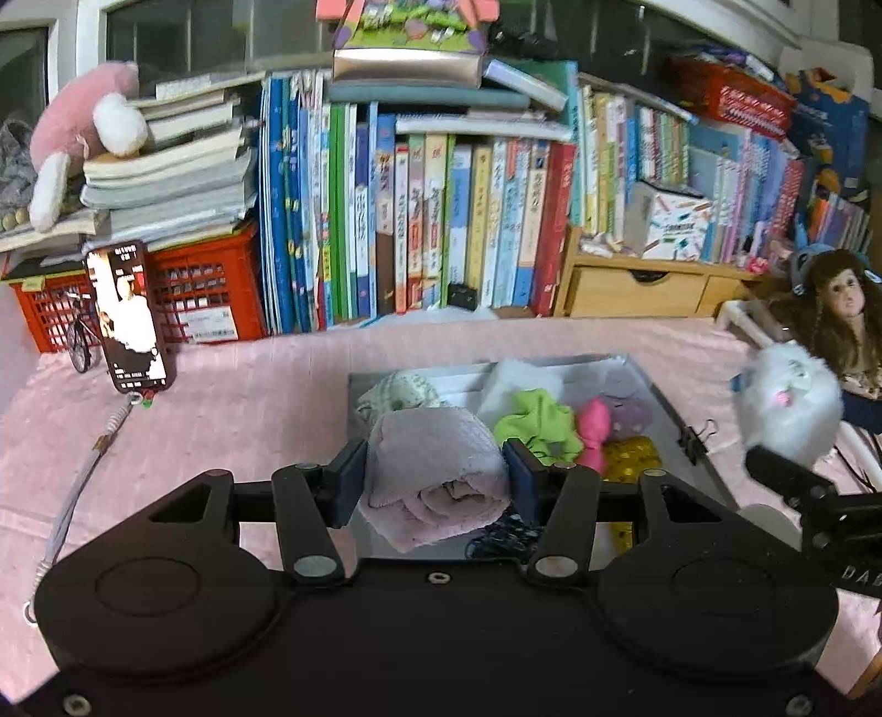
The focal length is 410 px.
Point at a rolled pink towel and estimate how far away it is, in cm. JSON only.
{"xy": [435, 474], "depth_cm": 12.3}
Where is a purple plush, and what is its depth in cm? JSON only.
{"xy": [625, 411], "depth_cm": 31.7}
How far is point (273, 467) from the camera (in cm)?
31.2
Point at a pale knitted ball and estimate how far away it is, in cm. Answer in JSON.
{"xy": [397, 391], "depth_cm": 31.3}
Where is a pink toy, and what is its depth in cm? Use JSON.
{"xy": [594, 427], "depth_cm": 27.9}
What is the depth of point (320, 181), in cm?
39.0
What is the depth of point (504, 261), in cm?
51.8
